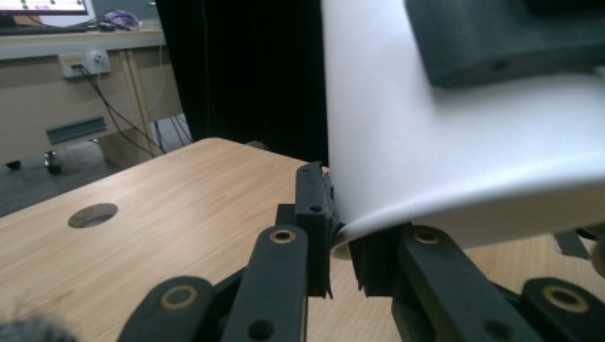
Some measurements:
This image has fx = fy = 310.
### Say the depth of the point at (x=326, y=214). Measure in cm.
7.9cm.

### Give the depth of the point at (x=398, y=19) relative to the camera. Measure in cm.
7.4cm.

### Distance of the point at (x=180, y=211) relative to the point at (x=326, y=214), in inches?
12.4in.

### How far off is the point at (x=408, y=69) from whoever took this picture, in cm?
7.3cm.

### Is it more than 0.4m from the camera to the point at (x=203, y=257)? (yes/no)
No.

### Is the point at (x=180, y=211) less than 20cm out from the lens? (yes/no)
No.

